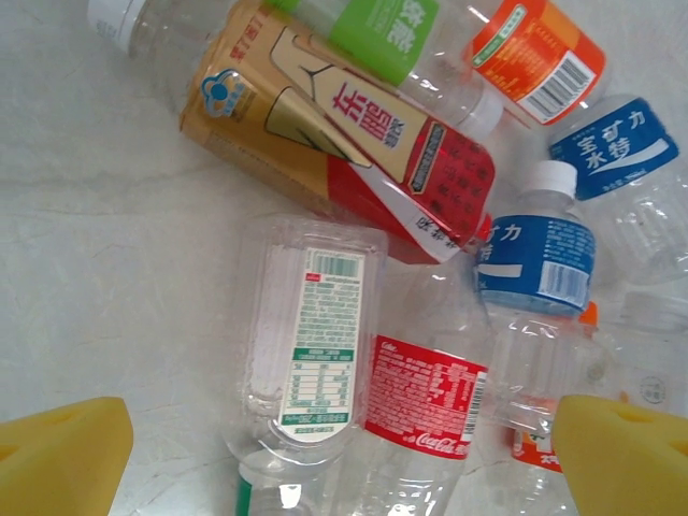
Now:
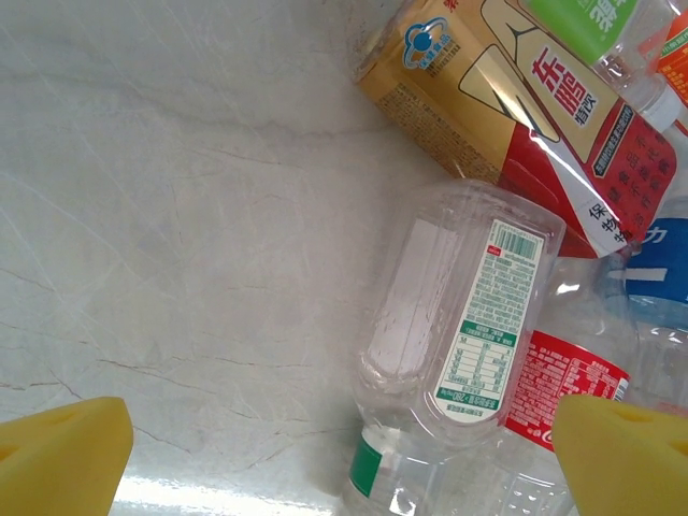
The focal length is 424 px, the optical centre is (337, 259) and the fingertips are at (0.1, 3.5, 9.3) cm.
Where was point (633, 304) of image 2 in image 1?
[492, 300]
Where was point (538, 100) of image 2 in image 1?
[343, 132]
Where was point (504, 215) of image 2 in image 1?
[318, 242]
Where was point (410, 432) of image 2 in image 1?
[267, 460]
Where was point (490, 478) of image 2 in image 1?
[374, 486]
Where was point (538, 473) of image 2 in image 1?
[416, 475]
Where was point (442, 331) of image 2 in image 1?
[275, 363]
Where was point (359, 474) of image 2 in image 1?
[239, 504]
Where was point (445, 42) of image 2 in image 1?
[241, 90]
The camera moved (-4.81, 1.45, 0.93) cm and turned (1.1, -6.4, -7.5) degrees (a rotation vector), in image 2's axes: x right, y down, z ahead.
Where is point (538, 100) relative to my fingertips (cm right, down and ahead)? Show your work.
In image 1: (343, 132)
Lens distortion: small
With the camera's turn undone = (343, 132) rotated by (-1.1, 6.4, 7.5) degrees = (406, 145)
Parallax in x = 406 - 538 = -132 px
Pixels from centre = 406 - 337 = 69 px
Depth = (focal length * move right - pixels from centre * move ahead) / parallax = (424 * (-4.81) - 69 * 0.93) / (-132) = (-2039.44 - 64.17) / (-132) = -2103.61 / (-132) = 15.9 cm
Right of the camera = (x - centre x) * depth / focal length = (538 - 337) * 15.9 / 424 = 7.5 cm
Down from the camera = (y - centre y) * depth / focal length = (100 - 259) * 15.9 / 424 = -6.0 cm
Offset = (right, down, depth) - fingertips = (7.5, -6.0, 15.9) - (0.1, 3.5, 9.3) = (7.4, -9.5, 6.6) cm
Is that point where the fingertips would close? no
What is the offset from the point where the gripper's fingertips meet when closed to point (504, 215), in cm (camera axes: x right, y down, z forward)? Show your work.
In image 1: (318, 242)
Lens distortion: small
With the camera's turn undone = (318, 242) rotated by (-1.1, 6.4, 7.5) degrees = (367, 251)
Parallax in x = 367 - 504 = -137 px
Pixels from centre = 367 - 337 = 30 px
Depth = (focal length * move right - pixels from centre * move ahead) / parallax = (424 * (-4.81) - 30 * 0.93) / (-137) = (-2039.44 - 27.9) / (-137) = -2067.34 / (-137) = 15.1 cm
Right of the camera = (x - centre x) * depth / focal length = (504 - 337) * 15.1 / 424 = 5.9 cm
Down from the camera = (y - centre y) * depth / focal length = (215 - 259) * 15.1 / 424 = -1.6 cm
Offset = (right, down, depth) - fingertips = (5.9, -1.6, 15.1) - (0.1, 3.5, 9.3) = (5.8, -5.1, 5.8) cm
Is that point where the fingertips would close? no
